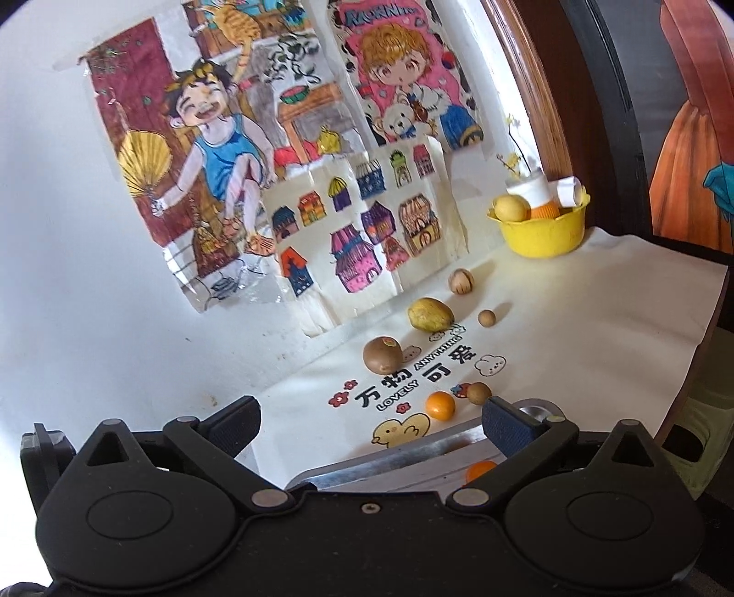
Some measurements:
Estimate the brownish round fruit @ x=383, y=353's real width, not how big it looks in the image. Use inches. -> ~2.2 inches.
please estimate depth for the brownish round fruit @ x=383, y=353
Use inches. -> ~18.8 inches.
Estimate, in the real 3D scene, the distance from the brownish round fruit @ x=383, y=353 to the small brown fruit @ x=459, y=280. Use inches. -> ~8.5 inches.
